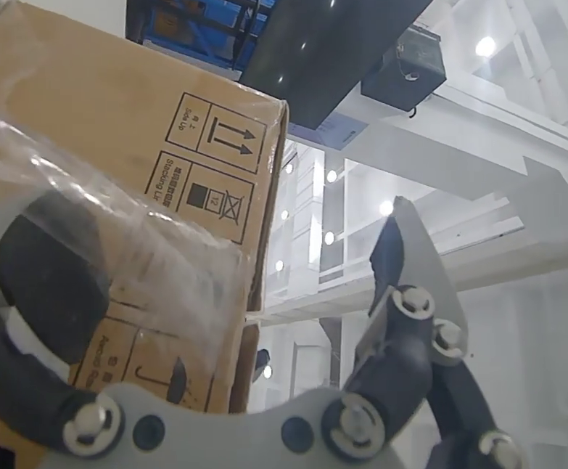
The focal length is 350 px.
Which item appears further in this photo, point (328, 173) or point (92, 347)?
point (328, 173)

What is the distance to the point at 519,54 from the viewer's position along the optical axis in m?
4.160

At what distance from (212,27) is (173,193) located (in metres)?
2.782

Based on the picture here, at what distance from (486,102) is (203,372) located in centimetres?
466.3

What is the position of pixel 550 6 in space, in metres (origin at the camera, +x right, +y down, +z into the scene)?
(3.097, -2.590, 3.979)

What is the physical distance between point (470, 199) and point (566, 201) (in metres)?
0.918

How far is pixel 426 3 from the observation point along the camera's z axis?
6.228 ft

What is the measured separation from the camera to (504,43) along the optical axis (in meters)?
4.233

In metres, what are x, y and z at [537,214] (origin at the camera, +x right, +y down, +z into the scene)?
(2.885, -0.238, 4.341)

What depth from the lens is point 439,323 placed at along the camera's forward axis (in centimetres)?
8.9

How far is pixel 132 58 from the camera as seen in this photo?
0.524 ft

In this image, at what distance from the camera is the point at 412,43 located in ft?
10.553

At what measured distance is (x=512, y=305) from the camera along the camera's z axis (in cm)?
484.0

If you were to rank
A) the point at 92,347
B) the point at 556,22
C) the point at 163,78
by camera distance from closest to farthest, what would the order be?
the point at 92,347, the point at 163,78, the point at 556,22

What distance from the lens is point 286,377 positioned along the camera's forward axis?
6280 millimetres

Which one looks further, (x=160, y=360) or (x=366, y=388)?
(x=160, y=360)

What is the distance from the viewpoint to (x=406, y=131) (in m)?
3.631

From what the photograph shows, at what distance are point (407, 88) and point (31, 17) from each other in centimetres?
369.8

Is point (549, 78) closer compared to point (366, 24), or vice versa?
point (366, 24)

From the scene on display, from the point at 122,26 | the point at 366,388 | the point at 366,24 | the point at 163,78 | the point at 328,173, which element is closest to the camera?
the point at 366,388

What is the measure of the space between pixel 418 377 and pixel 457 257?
5205 millimetres

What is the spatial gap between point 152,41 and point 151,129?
329.3 cm

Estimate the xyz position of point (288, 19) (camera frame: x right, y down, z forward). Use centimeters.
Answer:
(4.4, -134.5, 206.0)
